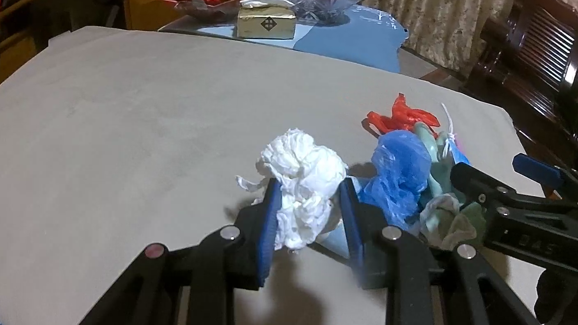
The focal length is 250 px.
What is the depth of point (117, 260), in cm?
13.7
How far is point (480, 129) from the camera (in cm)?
35.5
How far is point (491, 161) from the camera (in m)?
0.294
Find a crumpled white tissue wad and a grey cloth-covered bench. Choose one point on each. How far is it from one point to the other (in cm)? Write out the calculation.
Crumpled white tissue wad: at (305, 184), depth: about 12.2 cm
Grey cloth-covered bench: at (145, 119), depth: about 26.9 cm
Gap in the image plane: about 21.2 cm
Depth gap = 26.9 - 12.2 = 14.7 cm
Straight-line distance = sqrt(gap in the image plane^2 + depth gap^2) = sqrt(21.2^2 + 14.7^2) = 25.8 cm
